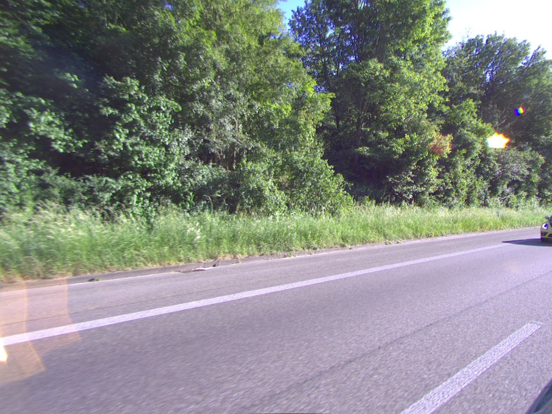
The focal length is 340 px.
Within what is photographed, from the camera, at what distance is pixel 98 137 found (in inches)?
428

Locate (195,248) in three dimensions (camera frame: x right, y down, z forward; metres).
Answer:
(-2.06, 1.04, 8.94)

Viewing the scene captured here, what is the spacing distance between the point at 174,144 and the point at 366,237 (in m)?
7.70

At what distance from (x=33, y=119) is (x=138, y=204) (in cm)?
352

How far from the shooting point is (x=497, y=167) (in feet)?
96.1

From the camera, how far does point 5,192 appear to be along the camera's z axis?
31.3 ft

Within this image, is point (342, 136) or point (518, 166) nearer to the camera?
point (342, 136)

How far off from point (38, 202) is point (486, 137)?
31484mm

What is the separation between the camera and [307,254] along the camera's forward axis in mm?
10506

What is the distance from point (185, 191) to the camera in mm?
12420

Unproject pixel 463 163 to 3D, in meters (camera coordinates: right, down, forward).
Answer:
(14.54, -3.22, 25.86)

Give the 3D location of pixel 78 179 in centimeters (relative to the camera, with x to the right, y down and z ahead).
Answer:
(-668, -90, 1190)

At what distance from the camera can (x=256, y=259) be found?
9.57 metres

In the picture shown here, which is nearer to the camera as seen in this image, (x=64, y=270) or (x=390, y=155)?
(x=64, y=270)

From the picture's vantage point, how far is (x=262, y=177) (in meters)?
14.8

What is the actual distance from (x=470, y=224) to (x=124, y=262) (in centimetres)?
1805

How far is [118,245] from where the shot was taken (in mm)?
7890

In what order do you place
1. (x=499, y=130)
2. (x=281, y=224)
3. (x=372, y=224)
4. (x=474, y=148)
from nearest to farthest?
(x=281, y=224) < (x=372, y=224) < (x=474, y=148) < (x=499, y=130)

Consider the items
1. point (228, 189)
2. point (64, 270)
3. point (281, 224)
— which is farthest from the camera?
point (228, 189)

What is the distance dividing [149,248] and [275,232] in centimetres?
393

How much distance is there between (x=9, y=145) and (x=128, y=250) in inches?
173

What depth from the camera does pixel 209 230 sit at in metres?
9.55

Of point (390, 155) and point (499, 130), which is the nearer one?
point (390, 155)
